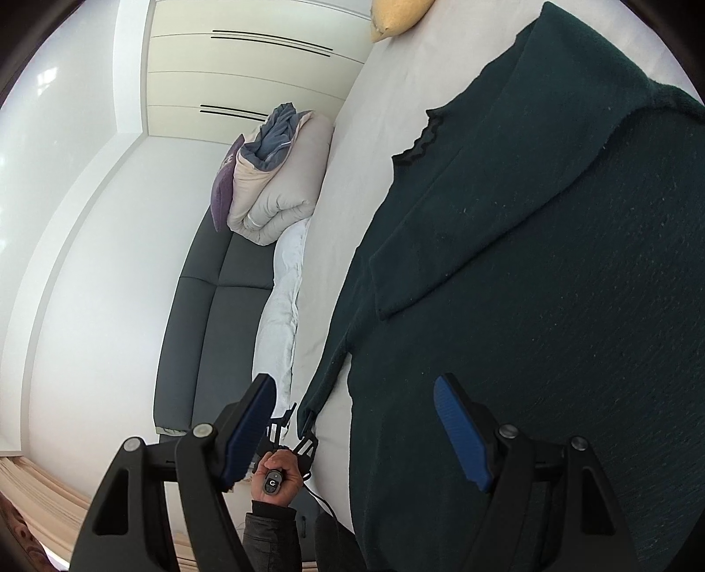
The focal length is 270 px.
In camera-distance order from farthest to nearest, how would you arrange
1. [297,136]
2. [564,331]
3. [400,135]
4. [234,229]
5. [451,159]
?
1. [234,229]
2. [297,136]
3. [400,135]
4. [451,159]
5. [564,331]

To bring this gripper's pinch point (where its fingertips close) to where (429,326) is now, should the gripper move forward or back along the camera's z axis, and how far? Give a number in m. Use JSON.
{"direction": "forward", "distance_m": 0.110}

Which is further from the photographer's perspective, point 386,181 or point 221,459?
point 386,181

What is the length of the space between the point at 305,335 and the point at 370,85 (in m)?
0.870

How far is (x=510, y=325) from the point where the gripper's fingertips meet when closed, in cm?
10.6

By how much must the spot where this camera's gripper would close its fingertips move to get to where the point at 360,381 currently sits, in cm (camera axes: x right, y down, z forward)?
(0.8, 6.8, 22.0)

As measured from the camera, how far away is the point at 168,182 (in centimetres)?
170.3

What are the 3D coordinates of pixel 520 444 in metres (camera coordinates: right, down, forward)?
(0.052, 0.044, 0.063)

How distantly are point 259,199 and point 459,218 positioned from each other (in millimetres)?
1142

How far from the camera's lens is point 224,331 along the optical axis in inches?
51.25

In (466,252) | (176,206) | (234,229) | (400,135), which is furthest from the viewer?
(176,206)

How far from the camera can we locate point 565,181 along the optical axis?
115 mm

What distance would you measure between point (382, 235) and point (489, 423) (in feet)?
1.037

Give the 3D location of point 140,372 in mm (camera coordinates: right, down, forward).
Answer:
(-1303, 431, 1231)

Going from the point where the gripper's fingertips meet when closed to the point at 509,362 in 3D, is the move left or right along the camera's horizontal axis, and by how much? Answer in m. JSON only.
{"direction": "right", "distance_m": 0.098}

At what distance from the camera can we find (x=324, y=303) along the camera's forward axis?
2.144 ft

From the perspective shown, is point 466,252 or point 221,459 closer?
point 221,459

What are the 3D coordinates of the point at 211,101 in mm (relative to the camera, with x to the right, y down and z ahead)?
(-1220, -1724, 1596)

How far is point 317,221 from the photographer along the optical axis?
981 millimetres

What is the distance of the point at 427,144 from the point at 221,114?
240.5cm

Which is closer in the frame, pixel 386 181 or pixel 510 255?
pixel 510 255

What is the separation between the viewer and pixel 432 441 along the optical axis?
197mm

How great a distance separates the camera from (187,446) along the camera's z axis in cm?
6.2

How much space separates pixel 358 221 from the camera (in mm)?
530

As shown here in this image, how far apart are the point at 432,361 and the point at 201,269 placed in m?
1.532

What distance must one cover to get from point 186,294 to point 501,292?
154.1cm

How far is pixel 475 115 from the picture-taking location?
7.93 inches
